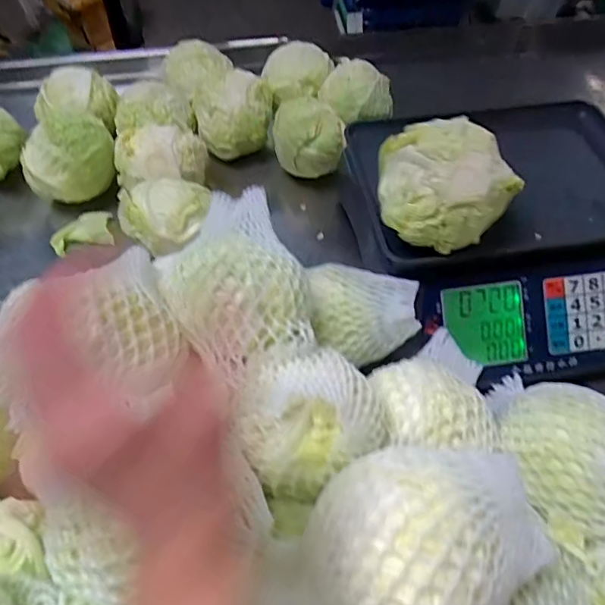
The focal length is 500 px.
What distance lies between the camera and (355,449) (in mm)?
384

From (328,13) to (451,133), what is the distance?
161.1 cm

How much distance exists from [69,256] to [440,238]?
477 millimetres

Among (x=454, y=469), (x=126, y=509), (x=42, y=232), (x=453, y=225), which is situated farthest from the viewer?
(x=42, y=232)

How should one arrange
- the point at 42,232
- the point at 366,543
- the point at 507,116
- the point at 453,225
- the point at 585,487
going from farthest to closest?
the point at 42,232 → the point at 507,116 → the point at 453,225 → the point at 585,487 → the point at 366,543

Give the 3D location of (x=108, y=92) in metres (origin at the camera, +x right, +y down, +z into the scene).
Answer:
(-0.288, -0.310, 0.737)

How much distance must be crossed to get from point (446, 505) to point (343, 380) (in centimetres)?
12.3

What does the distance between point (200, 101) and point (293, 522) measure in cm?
58.6

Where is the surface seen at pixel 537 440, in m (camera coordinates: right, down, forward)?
(0.192, 0.113, 0.408)

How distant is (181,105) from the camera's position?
2.349 feet

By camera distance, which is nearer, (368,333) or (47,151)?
(368,333)

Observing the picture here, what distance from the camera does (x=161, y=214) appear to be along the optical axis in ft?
1.89

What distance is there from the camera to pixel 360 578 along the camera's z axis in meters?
0.28

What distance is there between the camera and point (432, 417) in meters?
0.41

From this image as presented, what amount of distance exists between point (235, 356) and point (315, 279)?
14.5 centimetres

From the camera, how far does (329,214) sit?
70.5 centimetres

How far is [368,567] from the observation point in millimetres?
282

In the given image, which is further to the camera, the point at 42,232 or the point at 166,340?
the point at 42,232

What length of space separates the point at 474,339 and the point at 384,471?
0.820ft

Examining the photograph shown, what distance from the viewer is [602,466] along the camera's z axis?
0.39 m

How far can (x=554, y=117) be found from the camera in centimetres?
64.4

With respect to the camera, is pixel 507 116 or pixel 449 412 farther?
pixel 507 116

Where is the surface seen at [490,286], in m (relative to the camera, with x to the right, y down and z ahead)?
(0.197, -0.016, 0.524)
